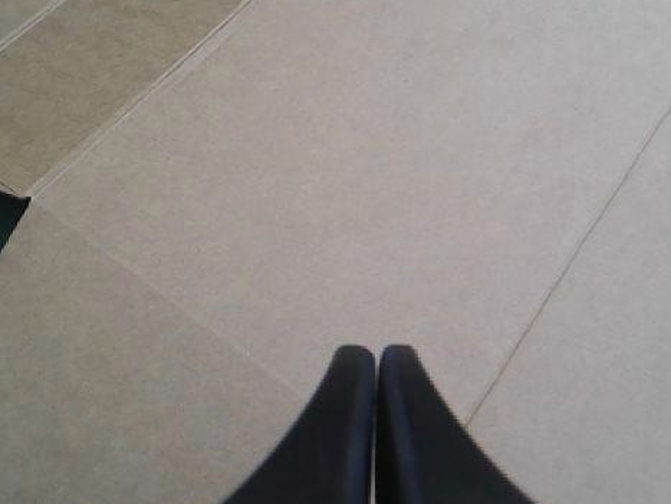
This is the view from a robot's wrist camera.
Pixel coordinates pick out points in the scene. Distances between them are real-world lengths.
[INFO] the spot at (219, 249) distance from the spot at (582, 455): 15 centimeters
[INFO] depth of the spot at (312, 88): 31 centimeters
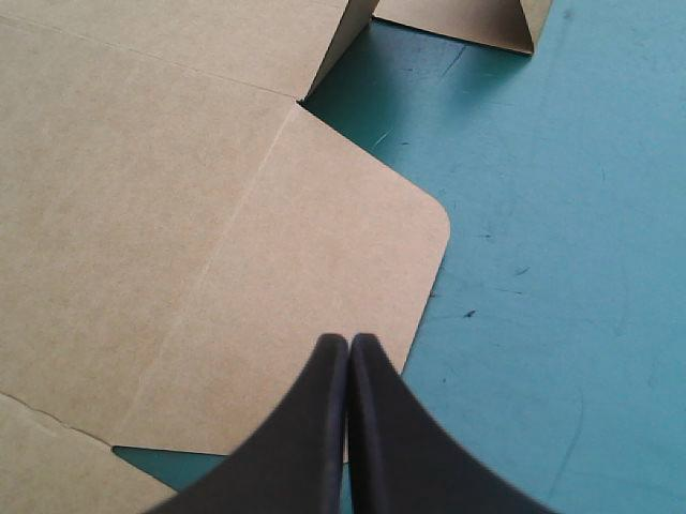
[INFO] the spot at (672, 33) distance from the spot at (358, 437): 33 centimeters
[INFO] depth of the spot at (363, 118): 29 centimeters
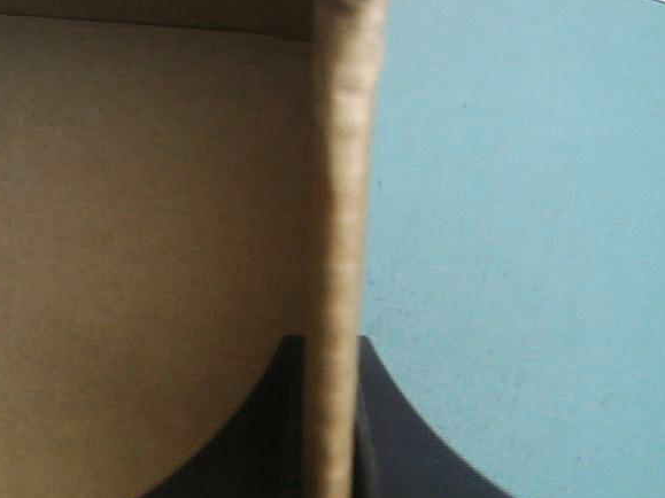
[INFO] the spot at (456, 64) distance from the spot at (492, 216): 11 centimeters
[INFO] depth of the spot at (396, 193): 39 centimeters
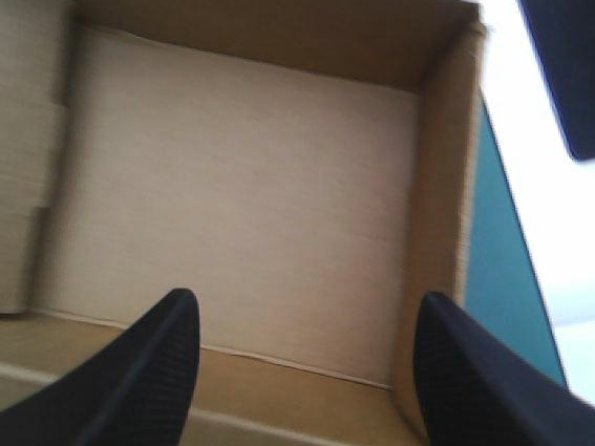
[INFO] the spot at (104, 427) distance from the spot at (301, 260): 25 centimeters
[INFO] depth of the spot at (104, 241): 32 centimeters
